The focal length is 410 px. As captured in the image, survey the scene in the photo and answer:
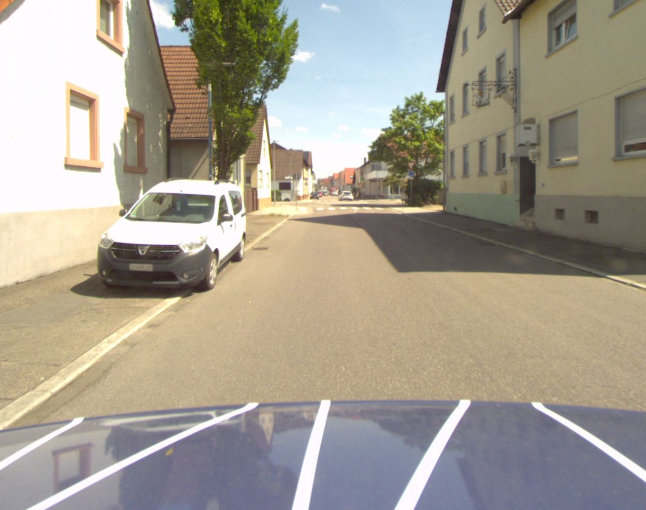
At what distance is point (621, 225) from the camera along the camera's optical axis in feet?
32.9

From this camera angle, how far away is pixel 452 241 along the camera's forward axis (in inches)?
528

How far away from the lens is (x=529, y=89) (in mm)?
14056

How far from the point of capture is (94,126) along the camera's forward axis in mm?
8560

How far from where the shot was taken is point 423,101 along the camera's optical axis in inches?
1473

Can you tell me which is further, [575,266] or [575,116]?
[575,116]

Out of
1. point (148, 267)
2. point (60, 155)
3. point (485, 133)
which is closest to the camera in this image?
point (148, 267)

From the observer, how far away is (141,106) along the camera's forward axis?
10.7m

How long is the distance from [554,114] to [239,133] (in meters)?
9.93

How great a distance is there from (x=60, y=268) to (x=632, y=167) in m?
12.5

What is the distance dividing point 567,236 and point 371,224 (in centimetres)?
852

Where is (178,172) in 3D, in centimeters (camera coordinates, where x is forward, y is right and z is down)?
(1790, -633, -366)

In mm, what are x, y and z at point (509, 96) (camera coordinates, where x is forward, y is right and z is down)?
(15630, 7497, -6346)

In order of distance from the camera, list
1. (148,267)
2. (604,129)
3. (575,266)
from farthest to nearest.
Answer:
(604,129) > (575,266) > (148,267)

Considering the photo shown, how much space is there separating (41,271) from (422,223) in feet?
52.4

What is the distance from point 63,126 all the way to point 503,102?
15.8 m

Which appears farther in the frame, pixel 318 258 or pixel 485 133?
pixel 485 133

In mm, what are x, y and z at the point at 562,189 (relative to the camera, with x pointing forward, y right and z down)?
(12524, 7459, -2049)

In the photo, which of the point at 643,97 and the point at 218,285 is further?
the point at 643,97

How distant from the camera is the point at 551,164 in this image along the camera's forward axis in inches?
516

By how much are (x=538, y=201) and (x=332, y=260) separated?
337 inches

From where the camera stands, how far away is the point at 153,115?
38.2 feet

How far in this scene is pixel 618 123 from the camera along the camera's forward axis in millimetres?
9770
